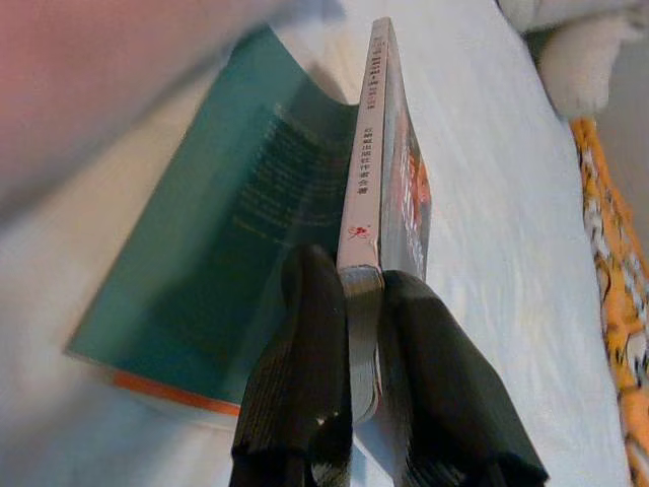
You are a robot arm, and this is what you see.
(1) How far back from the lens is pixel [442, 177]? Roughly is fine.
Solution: 0.33 meters
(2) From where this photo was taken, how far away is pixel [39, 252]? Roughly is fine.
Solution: 0.11 meters
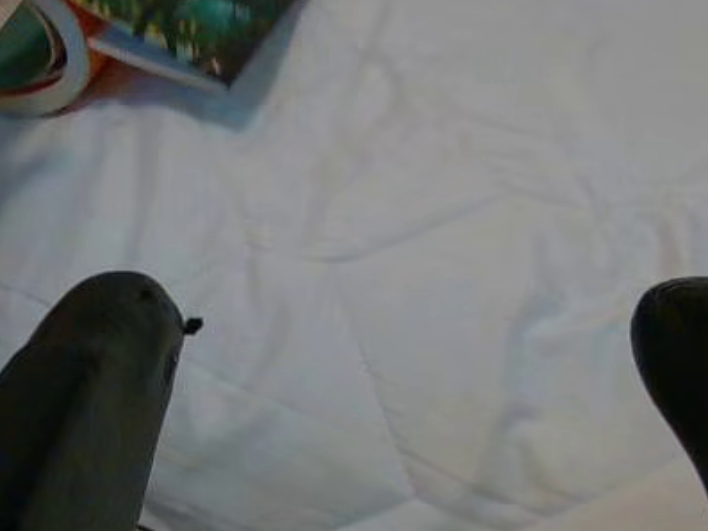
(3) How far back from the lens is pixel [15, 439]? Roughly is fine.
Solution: 0.06 meters
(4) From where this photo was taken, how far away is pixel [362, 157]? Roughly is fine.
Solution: 0.33 meters
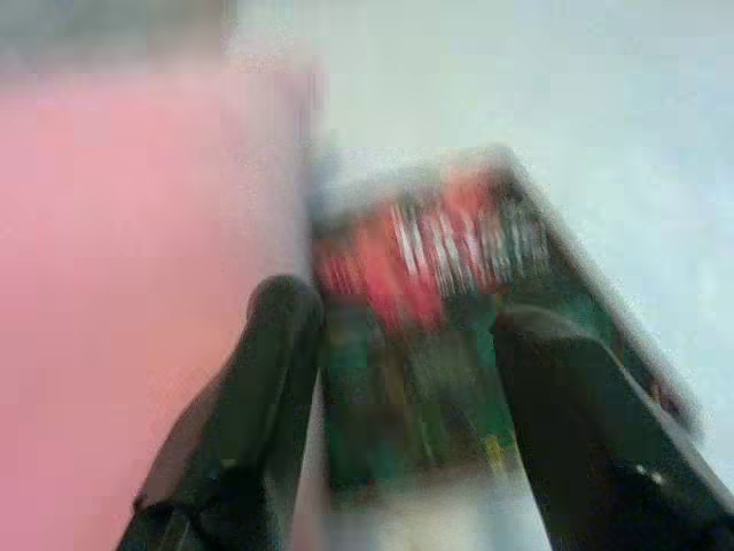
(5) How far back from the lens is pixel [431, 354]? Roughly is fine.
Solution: 0.22 meters
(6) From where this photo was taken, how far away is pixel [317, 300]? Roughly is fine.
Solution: 0.10 meters
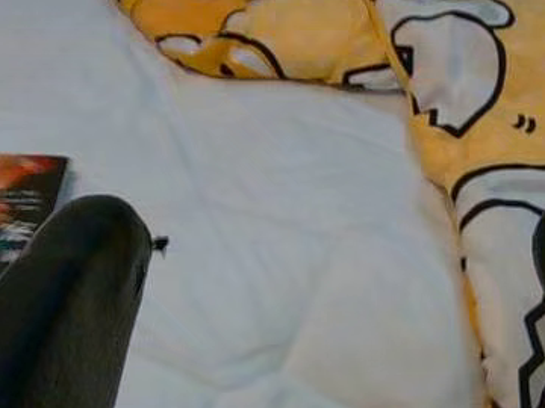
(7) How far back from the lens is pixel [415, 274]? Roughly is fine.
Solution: 0.34 meters
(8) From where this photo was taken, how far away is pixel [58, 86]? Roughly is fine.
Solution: 0.50 meters
